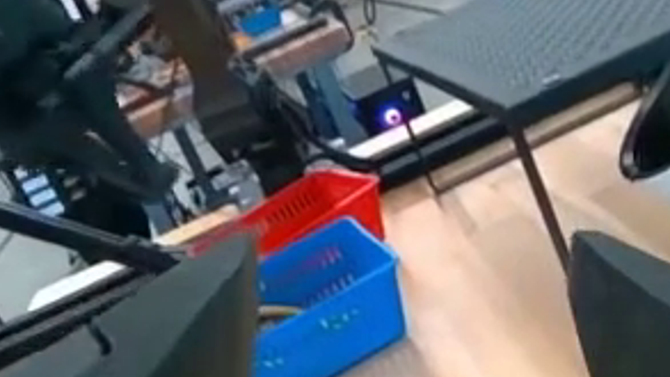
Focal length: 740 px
Compared with the spot at x=668, y=53, is the spot at x=483, y=348 closer to the camera?
no

The spot at x=316, y=195 is how far from the camera?
It's about 28.0 inches away.

Give the 3D distance separating the spot at x=483, y=348 and the spot at x=668, y=53.
Around 8.1 inches, point to point.

How much distance separates the camera from the spot at x=110, y=165?
Roughly 16.1 inches from the viewpoint.

Of the spot at x=604, y=28 and the spot at x=602, y=325, which has the smaller depth?
The spot at x=602, y=325, by the look of it.

